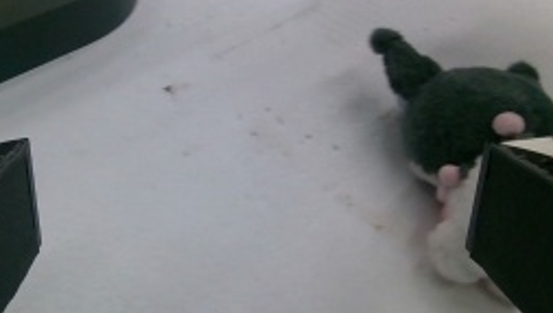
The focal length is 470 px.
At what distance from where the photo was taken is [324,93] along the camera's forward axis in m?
0.27

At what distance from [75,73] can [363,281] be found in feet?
0.55

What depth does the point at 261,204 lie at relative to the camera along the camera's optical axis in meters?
0.20

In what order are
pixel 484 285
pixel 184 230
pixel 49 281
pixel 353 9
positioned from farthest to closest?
pixel 353 9
pixel 484 285
pixel 184 230
pixel 49 281

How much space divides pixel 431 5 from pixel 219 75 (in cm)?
21.0

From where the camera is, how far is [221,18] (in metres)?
0.30

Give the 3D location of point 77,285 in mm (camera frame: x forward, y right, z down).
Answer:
(157, -69, 45)

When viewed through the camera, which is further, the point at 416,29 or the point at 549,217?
the point at 416,29

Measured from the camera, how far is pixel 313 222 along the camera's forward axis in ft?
0.67

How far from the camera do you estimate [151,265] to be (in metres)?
0.17

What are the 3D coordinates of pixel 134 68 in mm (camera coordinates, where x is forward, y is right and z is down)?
(242, -76, -46)

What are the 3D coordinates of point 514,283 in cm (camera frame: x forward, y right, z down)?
(9.2, 4.1, 2.2)

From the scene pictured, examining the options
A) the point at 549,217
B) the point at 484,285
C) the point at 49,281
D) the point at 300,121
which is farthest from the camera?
the point at 300,121

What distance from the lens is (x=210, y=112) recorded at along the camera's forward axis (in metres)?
0.23

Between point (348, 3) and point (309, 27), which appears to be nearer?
point (309, 27)

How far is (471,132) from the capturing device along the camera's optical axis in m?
0.20

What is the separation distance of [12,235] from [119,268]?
0.320ft

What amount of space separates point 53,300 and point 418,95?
0.574 ft

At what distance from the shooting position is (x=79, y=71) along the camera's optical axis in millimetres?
229

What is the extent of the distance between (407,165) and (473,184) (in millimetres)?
57

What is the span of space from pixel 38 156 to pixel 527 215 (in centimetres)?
17.4

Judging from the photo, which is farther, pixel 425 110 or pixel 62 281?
pixel 425 110

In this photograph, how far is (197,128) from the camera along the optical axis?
22.4 cm
